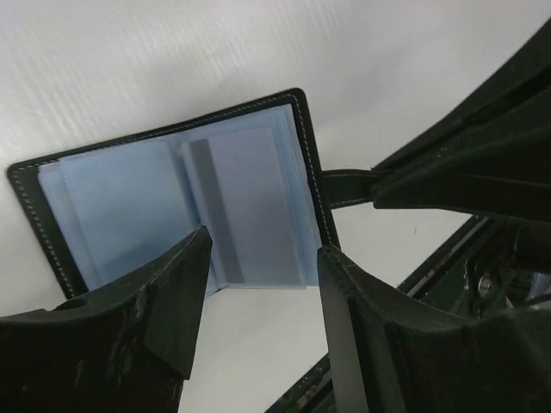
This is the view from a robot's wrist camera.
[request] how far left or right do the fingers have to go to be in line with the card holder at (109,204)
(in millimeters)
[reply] Left 76 millimeters
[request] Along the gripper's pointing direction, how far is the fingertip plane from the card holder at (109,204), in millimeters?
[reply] 27 millimeters
